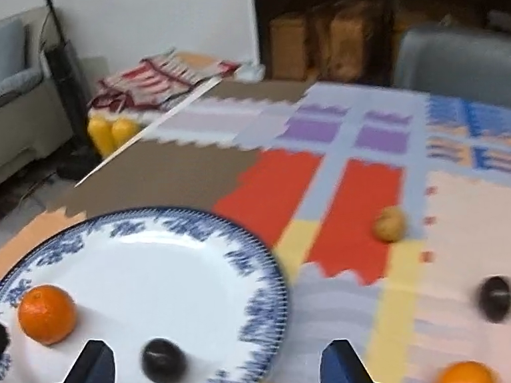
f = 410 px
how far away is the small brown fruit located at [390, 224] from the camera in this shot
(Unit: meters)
It's about 0.290 meters away.
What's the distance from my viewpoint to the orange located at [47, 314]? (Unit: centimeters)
About 23.9 centimeters.
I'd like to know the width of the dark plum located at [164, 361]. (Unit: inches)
1.1 inches or so.
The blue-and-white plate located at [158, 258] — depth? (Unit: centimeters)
The camera is 31.1 centimeters from the blue-and-white plate located at [158, 258].
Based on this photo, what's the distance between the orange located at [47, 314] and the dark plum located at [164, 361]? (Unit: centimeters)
It comes to 8.4 centimeters.
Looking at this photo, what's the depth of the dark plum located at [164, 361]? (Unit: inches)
The camera is 8.4 inches from the dark plum located at [164, 361].
